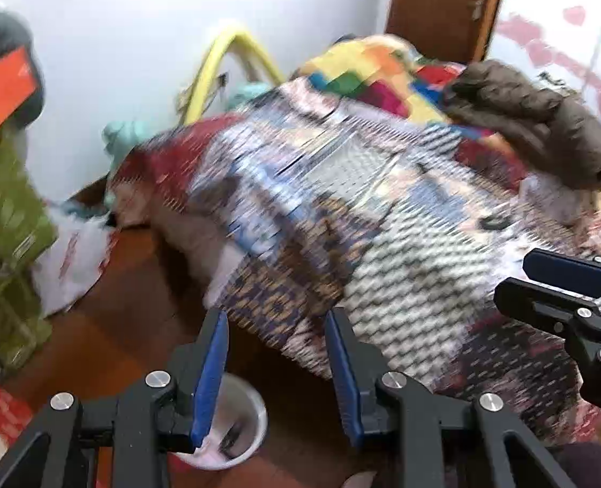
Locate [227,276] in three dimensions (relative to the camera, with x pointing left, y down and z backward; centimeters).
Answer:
(10.7, 4.8, -47.7)

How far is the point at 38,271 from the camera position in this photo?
0.702 m

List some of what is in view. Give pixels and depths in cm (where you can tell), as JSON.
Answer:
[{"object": "wooden floor", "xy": [107, 335], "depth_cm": 76.0}, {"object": "white bin", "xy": [249, 418]}]

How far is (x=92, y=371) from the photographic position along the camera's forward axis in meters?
0.680

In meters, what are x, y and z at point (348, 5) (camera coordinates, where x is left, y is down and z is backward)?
(-0.393, -1.768, -1.966)

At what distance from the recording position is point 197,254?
576 millimetres

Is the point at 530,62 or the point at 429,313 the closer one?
the point at 429,313

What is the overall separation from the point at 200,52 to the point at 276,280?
3.799 feet

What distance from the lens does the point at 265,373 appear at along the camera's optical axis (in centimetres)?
77.6

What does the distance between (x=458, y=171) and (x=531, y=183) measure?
22.2 cm

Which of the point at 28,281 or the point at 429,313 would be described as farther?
the point at 28,281

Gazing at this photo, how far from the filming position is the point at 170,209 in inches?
21.44

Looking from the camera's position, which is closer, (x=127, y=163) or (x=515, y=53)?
(x=127, y=163)

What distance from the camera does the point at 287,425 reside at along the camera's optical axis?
688 mm

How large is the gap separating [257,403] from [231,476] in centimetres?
24.3

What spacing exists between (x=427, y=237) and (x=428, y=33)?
2822 millimetres

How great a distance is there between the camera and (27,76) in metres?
0.364

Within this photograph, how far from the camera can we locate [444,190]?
58.4 cm
